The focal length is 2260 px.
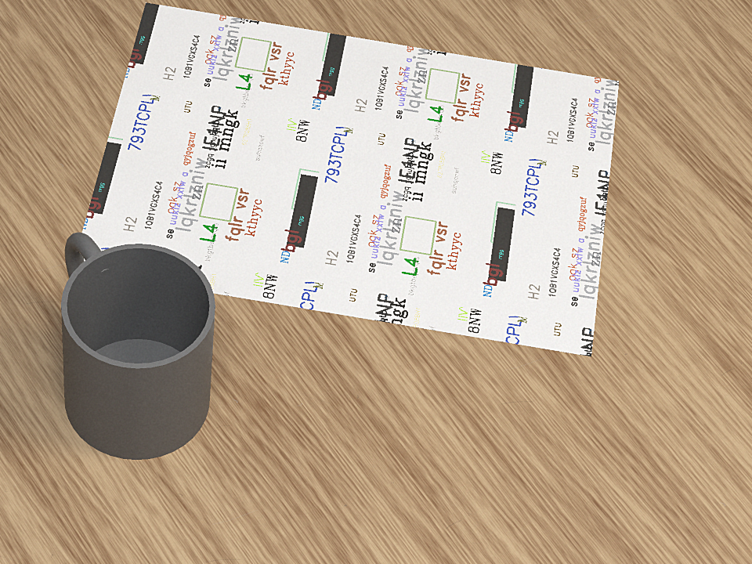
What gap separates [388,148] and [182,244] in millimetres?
143

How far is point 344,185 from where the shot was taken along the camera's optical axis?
133.1 centimetres

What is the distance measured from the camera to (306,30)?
4.595 ft

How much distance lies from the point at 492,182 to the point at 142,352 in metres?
0.24

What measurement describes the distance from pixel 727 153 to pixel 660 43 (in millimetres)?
94

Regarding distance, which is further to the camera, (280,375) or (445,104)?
(445,104)

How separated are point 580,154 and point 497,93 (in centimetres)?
6.6

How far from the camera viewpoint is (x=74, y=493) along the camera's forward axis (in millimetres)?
1191

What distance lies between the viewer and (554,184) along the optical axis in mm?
1345

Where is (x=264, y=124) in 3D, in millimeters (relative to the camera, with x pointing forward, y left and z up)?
(1352, 67, 94)

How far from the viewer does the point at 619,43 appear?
141.8cm

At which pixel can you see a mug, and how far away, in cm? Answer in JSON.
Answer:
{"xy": [135, 327], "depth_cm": 123.9}

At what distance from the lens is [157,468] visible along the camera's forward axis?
3.953ft

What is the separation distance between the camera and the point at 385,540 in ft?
3.91

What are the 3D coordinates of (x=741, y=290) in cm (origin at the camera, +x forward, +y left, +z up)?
(131.2, -21.2, -0.5)

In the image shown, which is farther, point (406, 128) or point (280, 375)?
point (406, 128)

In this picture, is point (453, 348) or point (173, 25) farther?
point (173, 25)

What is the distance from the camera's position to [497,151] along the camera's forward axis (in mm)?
1357
